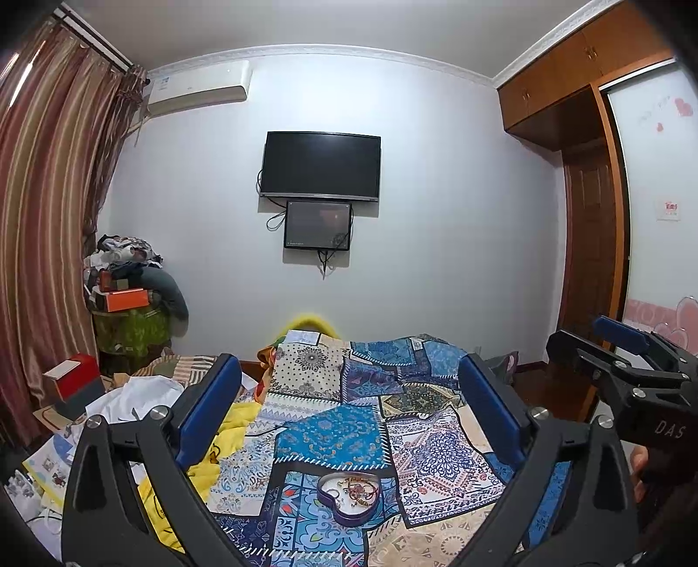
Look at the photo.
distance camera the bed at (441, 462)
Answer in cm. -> I'd say 35.7 centimetres.
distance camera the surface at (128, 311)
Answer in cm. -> I'd say 112.4 centimetres.
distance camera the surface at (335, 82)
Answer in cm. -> I'd say 152.8 centimetres.
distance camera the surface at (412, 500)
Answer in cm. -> I'd say 28.9 centimetres.
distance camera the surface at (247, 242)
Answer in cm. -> I'd say 161.0 centimetres.
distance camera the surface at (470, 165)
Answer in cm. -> I'd say 168.7 centimetres.
